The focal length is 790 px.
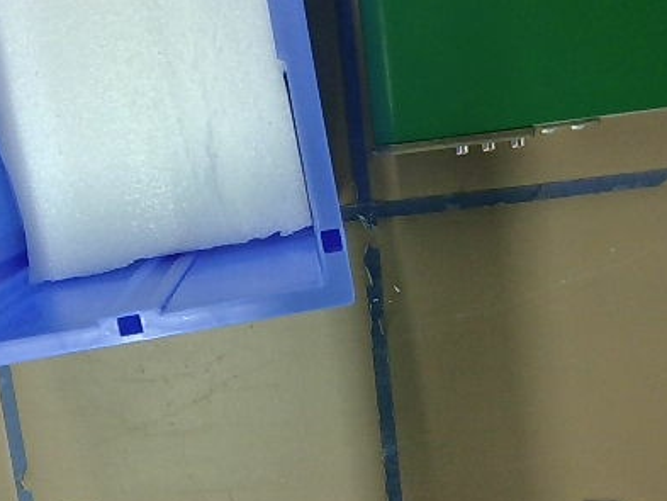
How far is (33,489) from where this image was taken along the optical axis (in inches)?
19.84

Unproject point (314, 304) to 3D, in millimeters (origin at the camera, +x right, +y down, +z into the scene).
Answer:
(-8, 24, 345)

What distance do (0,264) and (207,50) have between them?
0.164 m

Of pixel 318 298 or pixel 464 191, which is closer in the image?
pixel 318 298

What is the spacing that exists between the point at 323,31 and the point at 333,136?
6.2 centimetres

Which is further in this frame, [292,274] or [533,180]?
[533,180]

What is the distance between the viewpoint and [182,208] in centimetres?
44.1

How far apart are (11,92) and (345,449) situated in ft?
0.974

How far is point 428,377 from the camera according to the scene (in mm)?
503

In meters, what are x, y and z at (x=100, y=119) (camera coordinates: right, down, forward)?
(-0.129, -0.073, 0.429)

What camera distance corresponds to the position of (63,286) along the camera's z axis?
0.437 m

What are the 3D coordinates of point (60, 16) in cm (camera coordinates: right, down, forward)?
(-14.9, -12.8, 41.9)

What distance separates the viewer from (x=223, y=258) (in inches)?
17.15

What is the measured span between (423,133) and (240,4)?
0.404 feet

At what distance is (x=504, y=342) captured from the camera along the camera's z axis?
501 millimetres

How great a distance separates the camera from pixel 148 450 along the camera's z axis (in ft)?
1.649

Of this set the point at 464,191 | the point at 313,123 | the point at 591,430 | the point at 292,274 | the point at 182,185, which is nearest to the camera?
the point at 313,123

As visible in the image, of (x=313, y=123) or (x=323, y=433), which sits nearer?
(x=313, y=123)

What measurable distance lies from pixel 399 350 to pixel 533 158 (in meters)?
0.142

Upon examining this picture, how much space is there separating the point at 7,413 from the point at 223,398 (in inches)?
5.51

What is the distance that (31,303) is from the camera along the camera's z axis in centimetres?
41.3

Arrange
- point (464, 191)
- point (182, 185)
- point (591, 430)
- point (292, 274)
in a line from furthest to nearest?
point (591, 430), point (464, 191), point (182, 185), point (292, 274)

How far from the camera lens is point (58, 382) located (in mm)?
492
